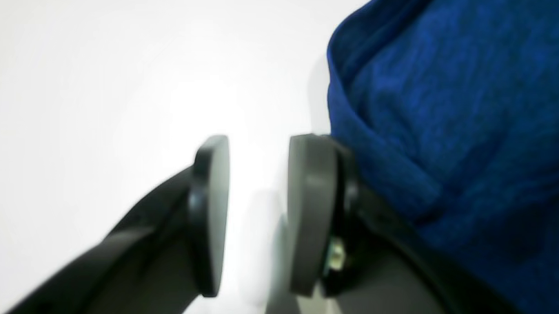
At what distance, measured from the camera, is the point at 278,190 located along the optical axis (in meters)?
0.151

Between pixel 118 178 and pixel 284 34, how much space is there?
0.310ft

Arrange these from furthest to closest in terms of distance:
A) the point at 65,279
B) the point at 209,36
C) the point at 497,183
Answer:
the point at 209,36 → the point at 497,183 → the point at 65,279

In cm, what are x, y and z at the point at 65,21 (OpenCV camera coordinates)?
(-10.2, -6.5, 18.3)

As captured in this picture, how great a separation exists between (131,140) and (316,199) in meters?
0.109

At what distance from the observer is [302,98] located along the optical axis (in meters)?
0.157

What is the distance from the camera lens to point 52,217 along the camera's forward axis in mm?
162

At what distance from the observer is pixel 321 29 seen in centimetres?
16.2

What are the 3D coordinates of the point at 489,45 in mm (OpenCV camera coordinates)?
(74, -39, 136)

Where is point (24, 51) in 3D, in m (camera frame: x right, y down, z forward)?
(-0.123, -0.050, 0.182)

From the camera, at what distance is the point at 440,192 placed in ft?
0.397

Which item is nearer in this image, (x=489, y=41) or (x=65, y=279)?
(x=65, y=279)

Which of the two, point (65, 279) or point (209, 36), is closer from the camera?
point (65, 279)

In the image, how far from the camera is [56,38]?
0.181m

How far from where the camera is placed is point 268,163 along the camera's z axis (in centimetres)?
15.4

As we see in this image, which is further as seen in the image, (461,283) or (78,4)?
(78,4)

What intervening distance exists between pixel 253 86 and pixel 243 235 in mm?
63

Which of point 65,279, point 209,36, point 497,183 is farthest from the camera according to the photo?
point 209,36

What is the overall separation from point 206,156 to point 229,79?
8.0 cm

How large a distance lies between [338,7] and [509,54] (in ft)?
0.222

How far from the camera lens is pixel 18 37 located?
184 millimetres

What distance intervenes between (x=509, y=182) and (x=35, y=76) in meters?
0.204

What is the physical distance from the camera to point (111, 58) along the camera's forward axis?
175 millimetres
